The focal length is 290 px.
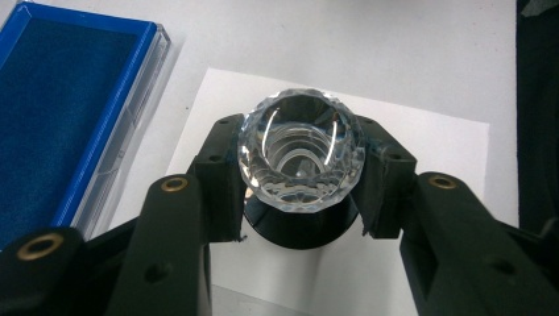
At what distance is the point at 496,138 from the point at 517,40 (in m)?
0.075

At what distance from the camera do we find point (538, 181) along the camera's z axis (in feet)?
0.436

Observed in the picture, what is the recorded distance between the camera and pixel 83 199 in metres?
0.127

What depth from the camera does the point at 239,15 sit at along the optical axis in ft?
0.554

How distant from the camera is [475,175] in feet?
0.432

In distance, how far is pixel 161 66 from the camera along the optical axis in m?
0.161

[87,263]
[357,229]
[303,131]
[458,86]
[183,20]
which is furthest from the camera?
[183,20]

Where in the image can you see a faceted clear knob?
(301, 152)

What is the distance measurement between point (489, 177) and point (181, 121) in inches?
6.00

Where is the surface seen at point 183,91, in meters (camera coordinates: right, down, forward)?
(-0.052, -0.036, 0.155)

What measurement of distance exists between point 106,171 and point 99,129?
20 millimetres

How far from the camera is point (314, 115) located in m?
0.102

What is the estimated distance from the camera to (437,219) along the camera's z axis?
0.064 m

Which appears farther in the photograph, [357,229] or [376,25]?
[376,25]

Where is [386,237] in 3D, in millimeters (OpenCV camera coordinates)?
(33, 25, 88)

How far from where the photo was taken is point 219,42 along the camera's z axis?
6.44 inches

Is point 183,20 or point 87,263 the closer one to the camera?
point 87,263

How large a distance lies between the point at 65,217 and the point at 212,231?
8.1 centimetres
